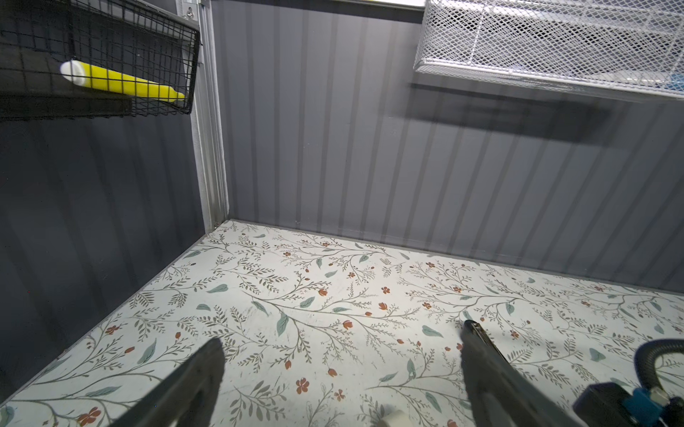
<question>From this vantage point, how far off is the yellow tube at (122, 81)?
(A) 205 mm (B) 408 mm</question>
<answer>(A)</answer>
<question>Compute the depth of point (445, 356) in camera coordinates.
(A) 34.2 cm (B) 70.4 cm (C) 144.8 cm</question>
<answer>(A)</answer>
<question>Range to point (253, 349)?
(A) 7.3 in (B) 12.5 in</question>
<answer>(B)</answer>
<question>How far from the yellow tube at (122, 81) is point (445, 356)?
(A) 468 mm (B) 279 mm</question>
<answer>(A)</answer>
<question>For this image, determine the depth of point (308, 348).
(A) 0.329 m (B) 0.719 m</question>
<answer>(A)</answer>
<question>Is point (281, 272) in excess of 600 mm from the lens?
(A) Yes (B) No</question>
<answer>(B)</answer>
